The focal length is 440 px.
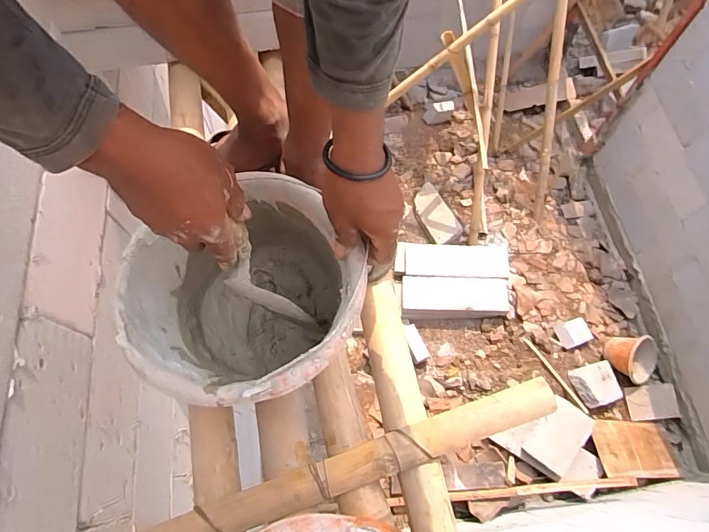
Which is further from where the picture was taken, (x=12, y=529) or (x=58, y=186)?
(x=58, y=186)

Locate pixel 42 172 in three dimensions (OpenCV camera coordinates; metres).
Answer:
(-0.521, -0.156, 0.741)

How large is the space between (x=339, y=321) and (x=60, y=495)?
0.623 m

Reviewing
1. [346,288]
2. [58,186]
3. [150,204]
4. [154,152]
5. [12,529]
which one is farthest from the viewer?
[58,186]

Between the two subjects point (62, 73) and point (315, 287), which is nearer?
point (62, 73)

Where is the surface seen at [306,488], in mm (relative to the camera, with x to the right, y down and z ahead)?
(-56, 260, 520)

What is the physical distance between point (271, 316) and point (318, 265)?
0.298 ft

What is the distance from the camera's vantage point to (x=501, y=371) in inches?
104.04

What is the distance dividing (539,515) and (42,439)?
2177mm

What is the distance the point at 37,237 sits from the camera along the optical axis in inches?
28.26

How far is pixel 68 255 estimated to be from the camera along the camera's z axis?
0.808m

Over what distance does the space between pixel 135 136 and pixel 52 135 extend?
44mm

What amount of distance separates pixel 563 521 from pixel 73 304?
7.190ft

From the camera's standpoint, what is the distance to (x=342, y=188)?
1.203 feet

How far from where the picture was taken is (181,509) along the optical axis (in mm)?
1189

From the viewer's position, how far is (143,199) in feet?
1.022

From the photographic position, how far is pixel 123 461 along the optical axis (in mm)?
917

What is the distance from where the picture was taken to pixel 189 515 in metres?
0.517

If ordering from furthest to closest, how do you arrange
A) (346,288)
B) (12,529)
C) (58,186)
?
(58,186) → (12,529) → (346,288)

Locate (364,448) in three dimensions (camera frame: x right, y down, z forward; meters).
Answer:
(0.012, 0.220, 0.535)

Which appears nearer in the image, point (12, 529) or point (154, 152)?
point (154, 152)

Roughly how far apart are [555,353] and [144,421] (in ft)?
7.419

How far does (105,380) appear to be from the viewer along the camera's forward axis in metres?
0.888
